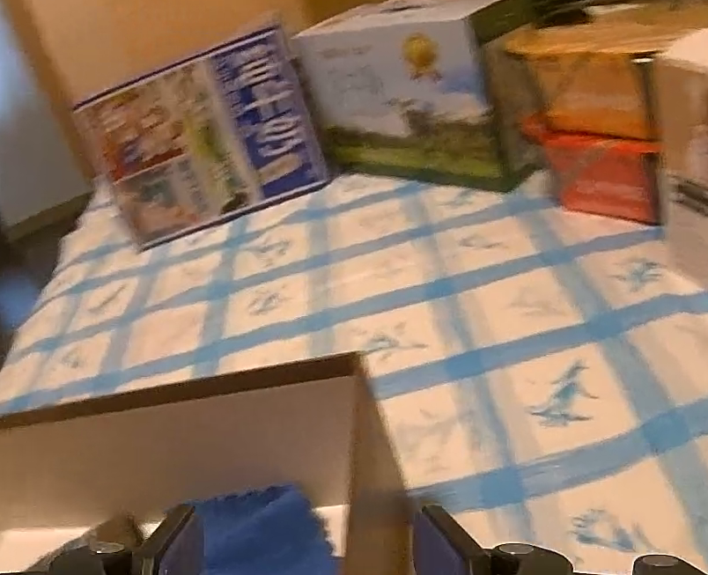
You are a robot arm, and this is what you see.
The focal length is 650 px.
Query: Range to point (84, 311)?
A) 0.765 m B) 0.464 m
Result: A
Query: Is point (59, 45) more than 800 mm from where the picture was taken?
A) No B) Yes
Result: B
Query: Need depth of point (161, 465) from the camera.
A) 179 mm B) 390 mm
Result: B
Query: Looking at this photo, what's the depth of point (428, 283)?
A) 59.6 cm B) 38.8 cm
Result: A
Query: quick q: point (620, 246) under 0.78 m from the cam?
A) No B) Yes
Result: B
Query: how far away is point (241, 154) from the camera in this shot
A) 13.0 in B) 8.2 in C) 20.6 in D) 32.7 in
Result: D
